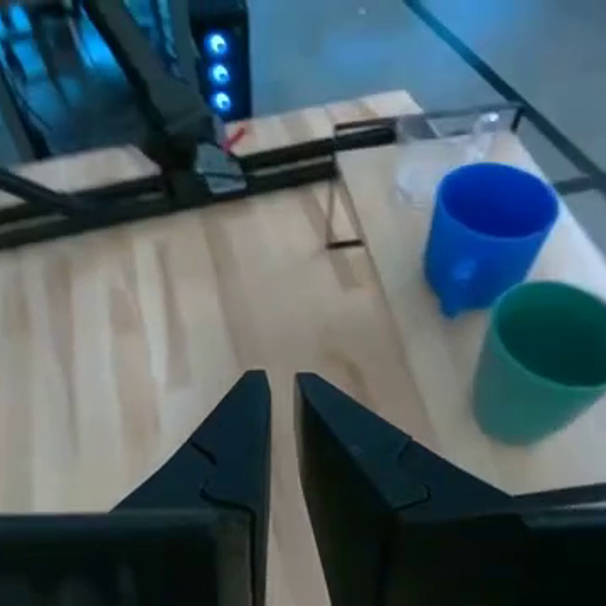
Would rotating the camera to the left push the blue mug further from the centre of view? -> yes
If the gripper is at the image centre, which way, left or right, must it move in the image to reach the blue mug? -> right
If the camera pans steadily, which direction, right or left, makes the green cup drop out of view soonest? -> left
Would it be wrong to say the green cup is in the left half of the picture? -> yes
